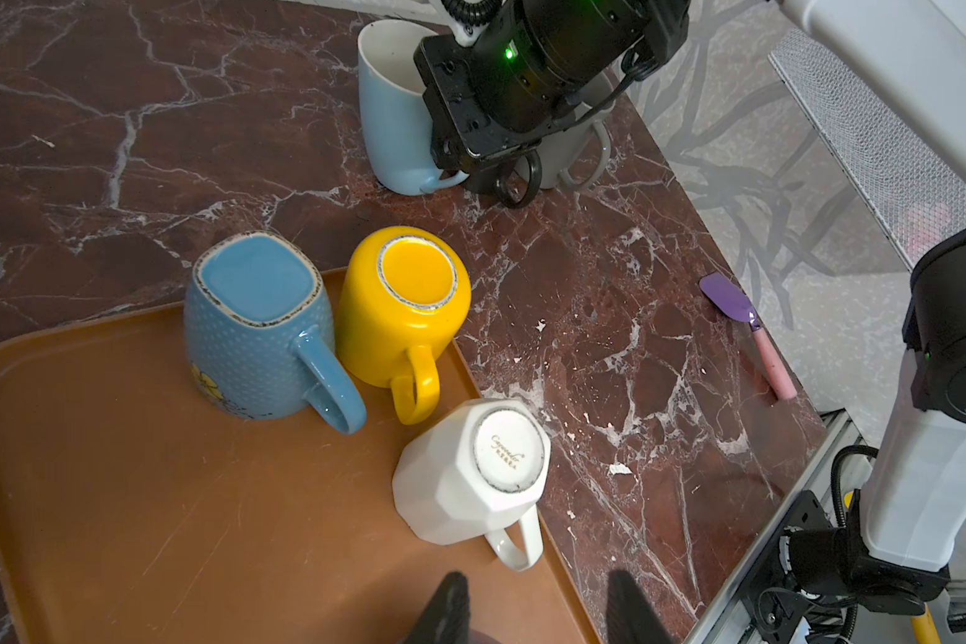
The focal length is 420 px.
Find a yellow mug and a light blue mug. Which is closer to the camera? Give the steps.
Yellow mug: pixel (406, 284), depth ~ 26.0 cm
Light blue mug: pixel (262, 362), depth ~ 22.3 cm
Depths: 22.3 < 26.0
Closer: light blue mug
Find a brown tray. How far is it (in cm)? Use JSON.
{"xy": [216, 570], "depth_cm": 24.3}
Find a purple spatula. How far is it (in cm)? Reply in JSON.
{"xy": [720, 289], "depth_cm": 62.0}
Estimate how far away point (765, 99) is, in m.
0.643
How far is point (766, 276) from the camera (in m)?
0.713
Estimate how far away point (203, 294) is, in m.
0.199
